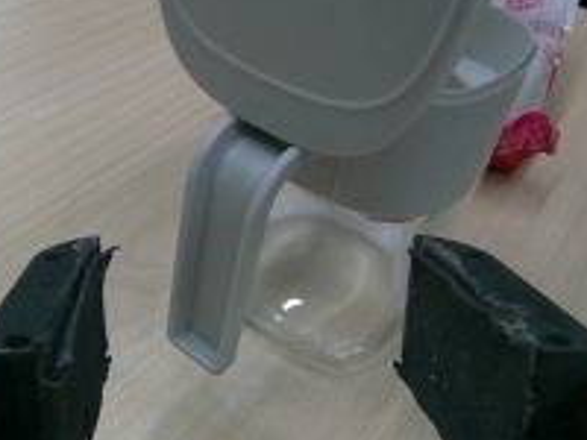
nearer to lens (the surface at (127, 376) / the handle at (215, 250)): the handle at (215, 250)
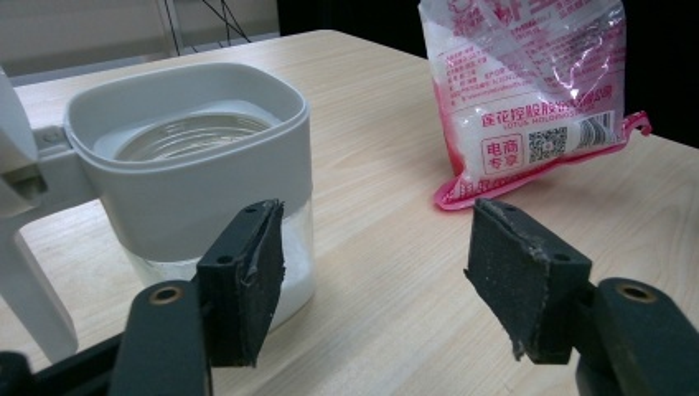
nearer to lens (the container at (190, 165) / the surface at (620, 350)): the surface at (620, 350)
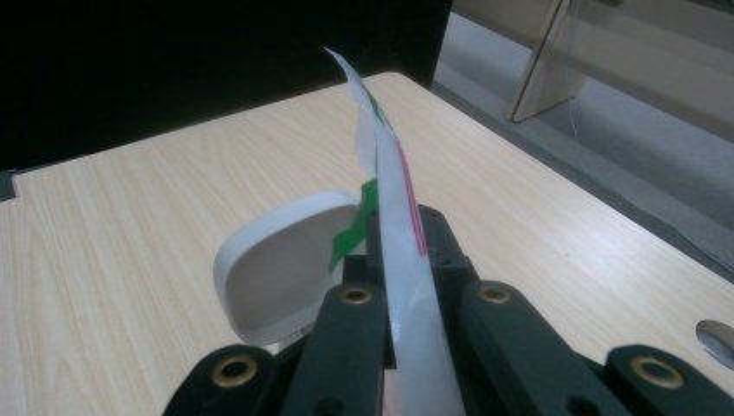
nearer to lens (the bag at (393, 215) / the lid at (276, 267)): the bag
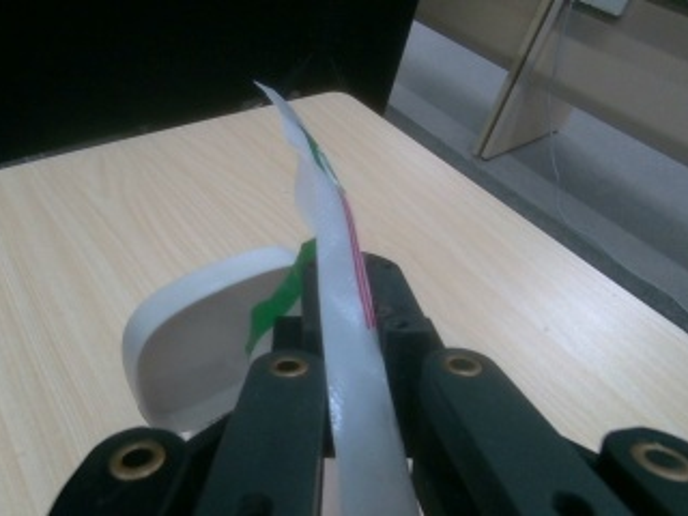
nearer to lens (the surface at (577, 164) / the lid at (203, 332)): the lid at (203, 332)
